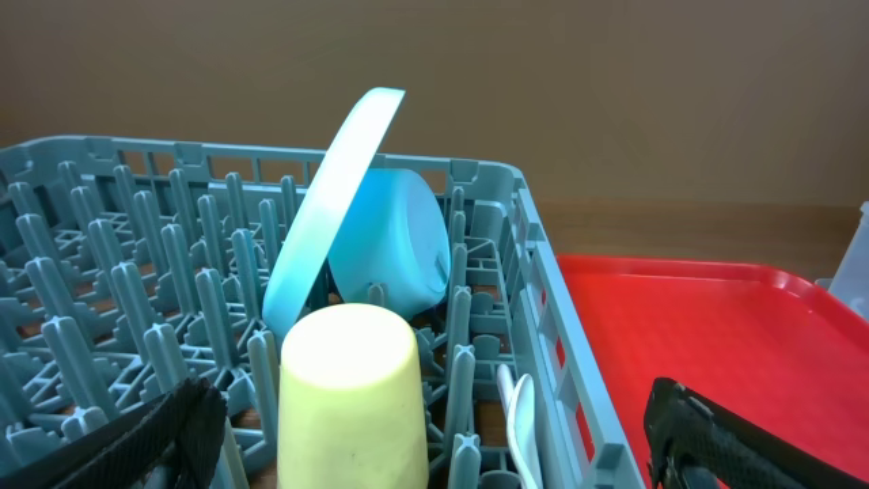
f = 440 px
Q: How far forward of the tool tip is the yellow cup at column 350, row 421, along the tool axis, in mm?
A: 51
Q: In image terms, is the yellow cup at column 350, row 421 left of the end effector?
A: Yes.
